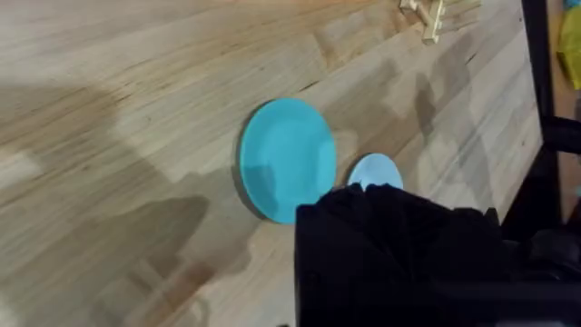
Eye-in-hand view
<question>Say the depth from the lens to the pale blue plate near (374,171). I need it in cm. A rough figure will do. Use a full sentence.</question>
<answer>The depth at the pale blue plate near (374,171) is 39 centimeters.</answer>
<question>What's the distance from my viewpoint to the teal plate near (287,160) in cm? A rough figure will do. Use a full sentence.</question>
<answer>The teal plate near (287,160) sits 31 centimeters from the camera.</answer>
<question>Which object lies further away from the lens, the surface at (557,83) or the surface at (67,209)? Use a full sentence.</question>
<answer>Given the surface at (557,83) and the surface at (67,209), the farther one from the lens is the surface at (557,83).</answer>
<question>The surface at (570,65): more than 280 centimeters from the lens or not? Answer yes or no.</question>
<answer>No.</answer>
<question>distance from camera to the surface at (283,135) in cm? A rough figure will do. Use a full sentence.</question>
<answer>In camera coordinates, the surface at (283,135) has a depth of 30 centimeters.</answer>
